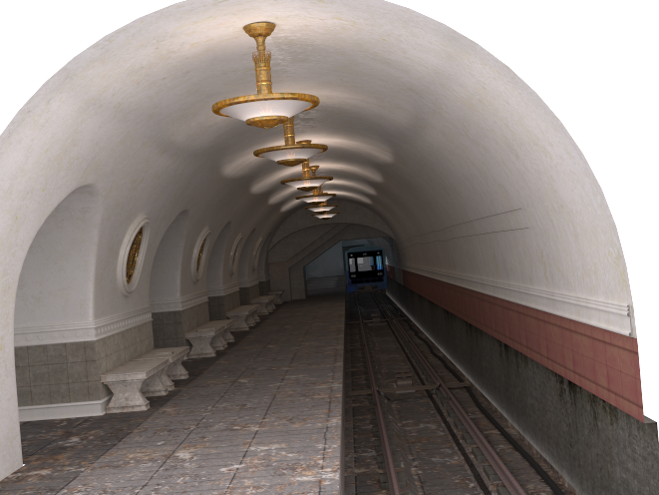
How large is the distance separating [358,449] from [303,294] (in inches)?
1012

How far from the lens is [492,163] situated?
1034cm

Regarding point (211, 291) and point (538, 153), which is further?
point (211, 291)

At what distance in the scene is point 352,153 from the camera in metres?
18.3

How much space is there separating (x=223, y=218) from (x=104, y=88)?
12519 mm

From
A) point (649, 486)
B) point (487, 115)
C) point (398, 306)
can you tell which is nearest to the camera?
point (649, 486)

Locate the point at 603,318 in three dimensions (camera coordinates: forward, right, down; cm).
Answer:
(784, 243, 63)

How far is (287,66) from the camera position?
33.2 feet

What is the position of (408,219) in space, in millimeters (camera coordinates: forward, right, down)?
(25231, 2245, -810)

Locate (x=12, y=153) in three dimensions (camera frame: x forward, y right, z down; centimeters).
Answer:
(754, -271, -80)

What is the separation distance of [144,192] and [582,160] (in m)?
7.06

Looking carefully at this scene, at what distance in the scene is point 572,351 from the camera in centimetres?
912

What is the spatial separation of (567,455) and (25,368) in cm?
687

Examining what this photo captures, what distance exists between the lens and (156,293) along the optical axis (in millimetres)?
17486

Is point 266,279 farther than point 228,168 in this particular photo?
Yes

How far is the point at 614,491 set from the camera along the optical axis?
8.36 meters

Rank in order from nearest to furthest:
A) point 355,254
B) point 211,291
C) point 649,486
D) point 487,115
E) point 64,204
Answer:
point 649,486
point 487,115
point 64,204
point 211,291
point 355,254

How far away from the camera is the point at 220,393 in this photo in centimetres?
1246

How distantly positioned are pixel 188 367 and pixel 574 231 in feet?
30.7

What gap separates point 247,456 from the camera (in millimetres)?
8306

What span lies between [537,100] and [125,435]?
5.84 meters

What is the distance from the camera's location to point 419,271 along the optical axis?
27785 millimetres

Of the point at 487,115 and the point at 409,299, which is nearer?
the point at 487,115
